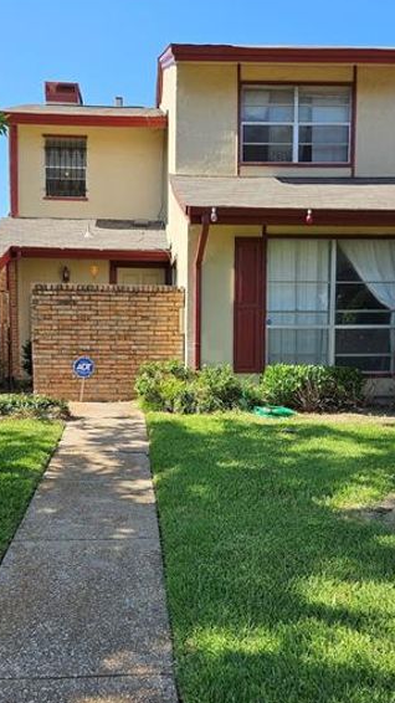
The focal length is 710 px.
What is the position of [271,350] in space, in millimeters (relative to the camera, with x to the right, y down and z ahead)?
(1206, -4, 11596)

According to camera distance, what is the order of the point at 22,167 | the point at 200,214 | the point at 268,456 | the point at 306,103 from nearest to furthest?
the point at 268,456 < the point at 200,214 < the point at 306,103 < the point at 22,167

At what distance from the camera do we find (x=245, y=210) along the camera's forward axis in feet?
34.5

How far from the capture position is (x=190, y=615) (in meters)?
3.58

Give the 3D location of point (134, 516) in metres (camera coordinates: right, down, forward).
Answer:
(-0.49, 1.29, 5.45)

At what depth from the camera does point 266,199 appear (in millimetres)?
11184

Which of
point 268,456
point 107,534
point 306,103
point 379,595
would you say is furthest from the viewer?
point 306,103

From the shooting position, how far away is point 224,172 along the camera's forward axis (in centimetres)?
1313

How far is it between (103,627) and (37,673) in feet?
1.67

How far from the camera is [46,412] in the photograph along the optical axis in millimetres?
9672

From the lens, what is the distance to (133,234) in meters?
15.0

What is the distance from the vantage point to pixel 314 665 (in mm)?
3069

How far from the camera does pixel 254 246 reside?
1143 centimetres

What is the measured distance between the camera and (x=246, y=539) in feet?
15.5

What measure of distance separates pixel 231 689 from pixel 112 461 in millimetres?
4557

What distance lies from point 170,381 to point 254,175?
4611mm

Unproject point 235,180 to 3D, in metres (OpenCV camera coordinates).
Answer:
(0.66, -3.01, 12.69)

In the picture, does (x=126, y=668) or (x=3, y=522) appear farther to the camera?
(x=3, y=522)

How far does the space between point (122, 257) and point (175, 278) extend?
142 cm

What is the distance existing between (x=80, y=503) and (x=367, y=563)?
97.3 inches

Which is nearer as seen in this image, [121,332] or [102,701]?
[102,701]

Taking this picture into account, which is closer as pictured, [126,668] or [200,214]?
[126,668]

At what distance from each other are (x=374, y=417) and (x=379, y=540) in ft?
17.9
